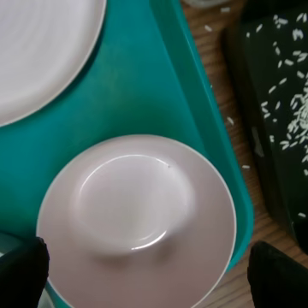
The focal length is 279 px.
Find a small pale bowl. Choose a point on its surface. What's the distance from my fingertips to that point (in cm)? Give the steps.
Where the fingertips would meet: pixel (146, 252), depth ~ 9.5 cm
Small pale bowl: pixel (135, 213), depth ~ 21.1 cm
Forward = object depth - fingertip depth = 21.1 - 9.5 = 11.6 cm
Right of the fingertips ~ -1.0 cm
Down from the fingertips ~ 1.1 cm
Total distance = sqrt(forward**2 + right**2 + down**2) = sqrt(11.6**2 + (-1.0)**2 + 1.1**2) = 11.7 cm
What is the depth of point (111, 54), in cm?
19.8
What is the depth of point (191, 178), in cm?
20.0
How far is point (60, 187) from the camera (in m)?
0.17
